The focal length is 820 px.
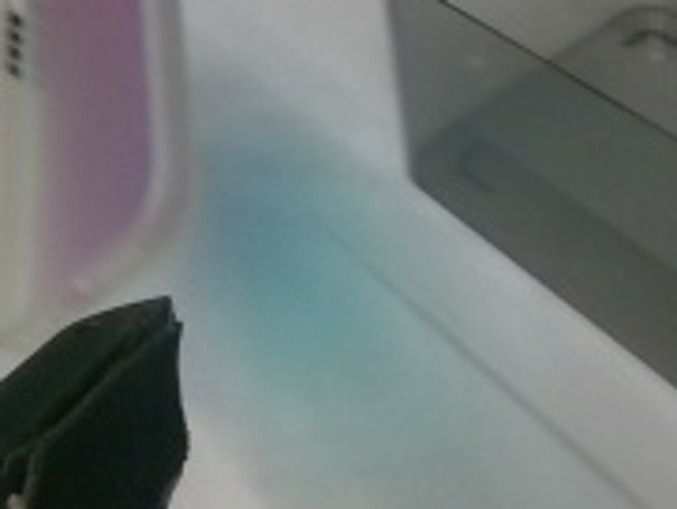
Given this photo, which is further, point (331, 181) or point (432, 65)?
point (331, 181)

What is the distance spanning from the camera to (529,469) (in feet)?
0.820

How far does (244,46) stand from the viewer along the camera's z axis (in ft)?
1.346

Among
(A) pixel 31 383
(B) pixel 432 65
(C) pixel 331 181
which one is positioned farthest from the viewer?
(C) pixel 331 181

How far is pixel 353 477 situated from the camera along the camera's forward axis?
0.846 ft

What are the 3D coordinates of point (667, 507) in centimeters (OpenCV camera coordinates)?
(10.0, 7.7, 23.5)

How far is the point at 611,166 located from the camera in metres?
0.224

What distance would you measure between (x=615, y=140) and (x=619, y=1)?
198mm

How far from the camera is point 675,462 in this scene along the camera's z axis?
0.798 feet

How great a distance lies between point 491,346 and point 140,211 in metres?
0.151

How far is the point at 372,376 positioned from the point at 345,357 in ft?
0.041

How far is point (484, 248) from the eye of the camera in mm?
309

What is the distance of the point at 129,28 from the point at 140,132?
32 mm

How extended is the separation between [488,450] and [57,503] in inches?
8.11

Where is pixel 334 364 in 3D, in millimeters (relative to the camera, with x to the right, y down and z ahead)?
(-1, 39, 286)

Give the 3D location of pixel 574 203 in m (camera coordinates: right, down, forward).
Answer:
(0.074, -0.016, 0.248)

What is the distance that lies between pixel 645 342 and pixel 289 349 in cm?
12.3

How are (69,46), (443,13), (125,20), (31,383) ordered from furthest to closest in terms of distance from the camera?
(443,13)
(69,46)
(125,20)
(31,383)

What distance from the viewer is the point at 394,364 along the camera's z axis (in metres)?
0.282

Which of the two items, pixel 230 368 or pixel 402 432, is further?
pixel 230 368

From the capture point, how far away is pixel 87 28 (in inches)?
8.53

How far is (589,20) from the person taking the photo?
1.237 feet
